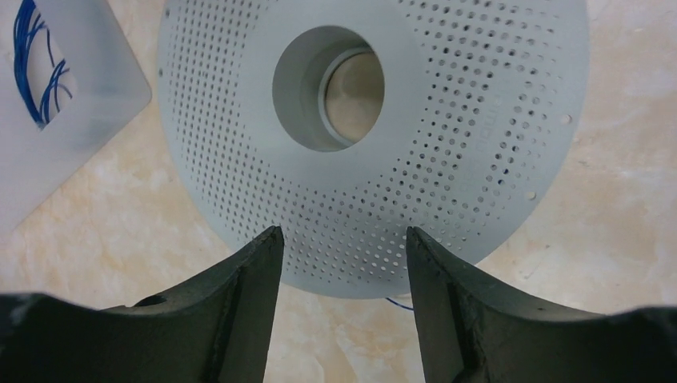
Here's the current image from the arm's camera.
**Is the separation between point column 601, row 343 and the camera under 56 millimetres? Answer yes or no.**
yes

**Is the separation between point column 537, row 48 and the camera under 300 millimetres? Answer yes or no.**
yes

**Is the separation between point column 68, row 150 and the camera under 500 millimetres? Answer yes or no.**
yes

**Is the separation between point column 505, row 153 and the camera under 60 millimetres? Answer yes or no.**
no

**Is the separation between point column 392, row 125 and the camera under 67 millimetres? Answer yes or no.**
no

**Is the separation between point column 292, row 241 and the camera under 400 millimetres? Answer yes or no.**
yes

